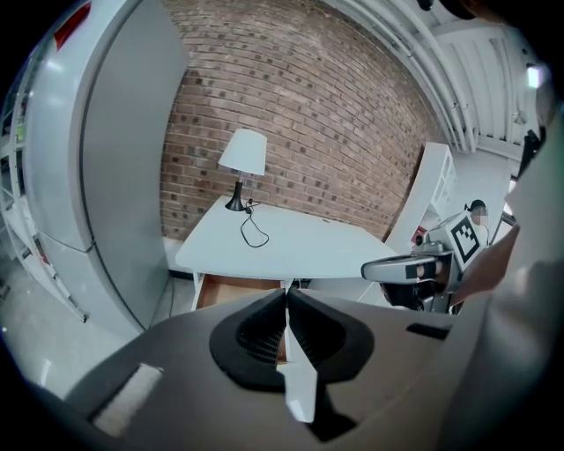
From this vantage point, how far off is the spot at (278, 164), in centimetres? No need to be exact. 78 cm
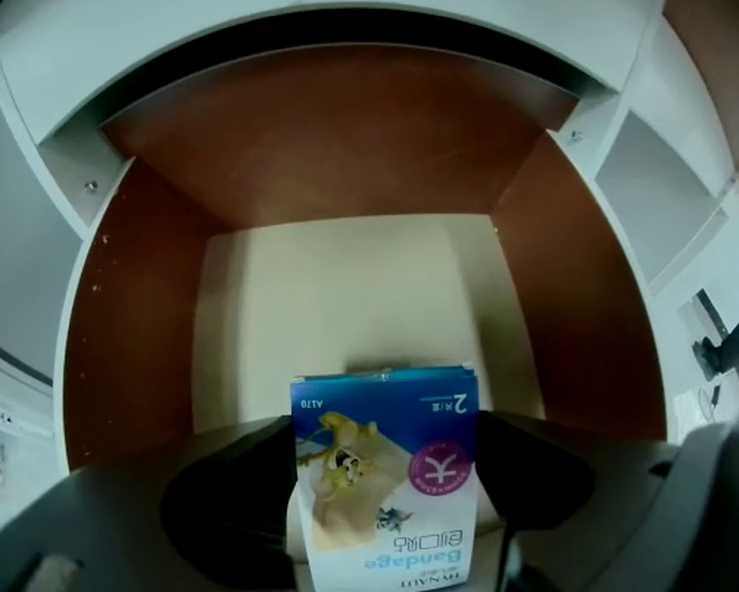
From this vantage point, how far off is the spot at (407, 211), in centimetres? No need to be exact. 19 cm
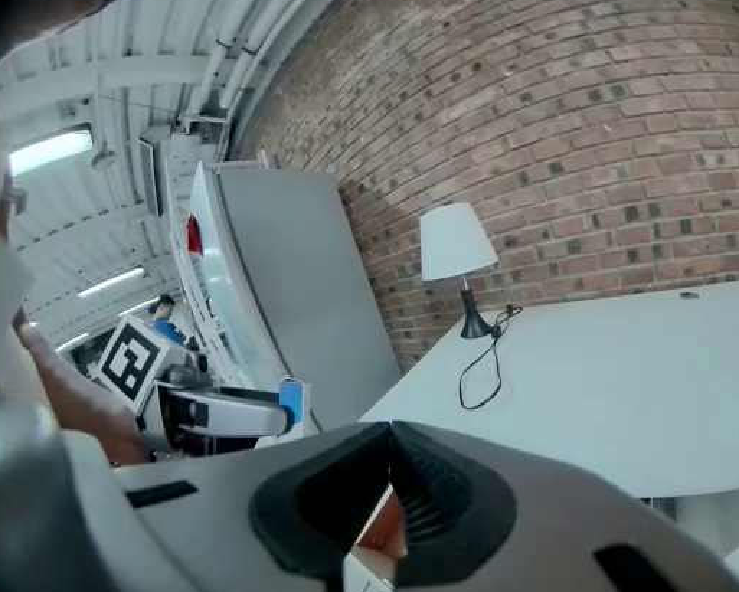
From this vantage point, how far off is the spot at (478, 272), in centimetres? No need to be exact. 72 cm
